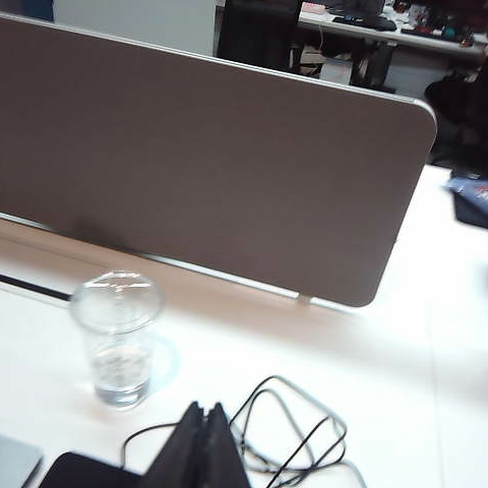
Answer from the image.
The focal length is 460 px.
Could you estimate how far the taller cup located at column 119, row 336 is from the fingertips of the gripper? Use a full sentence. The distance separating the taller cup located at column 119, row 336 from the fingertips is 38.7 cm.
